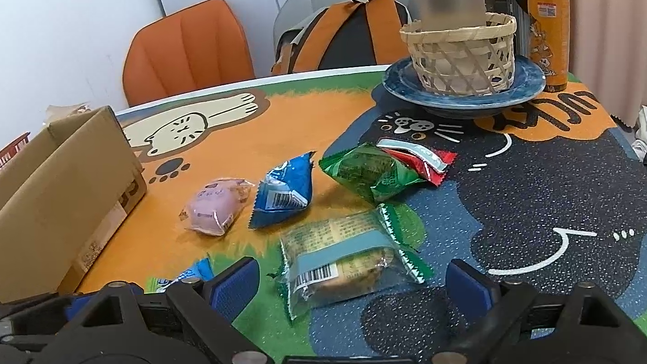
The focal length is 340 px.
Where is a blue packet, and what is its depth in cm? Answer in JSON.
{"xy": [286, 186], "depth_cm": 21.6}
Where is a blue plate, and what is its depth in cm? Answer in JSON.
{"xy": [400, 81], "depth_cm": 32.2}
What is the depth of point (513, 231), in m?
0.188
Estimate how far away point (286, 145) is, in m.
0.324
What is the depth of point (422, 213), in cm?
21.8
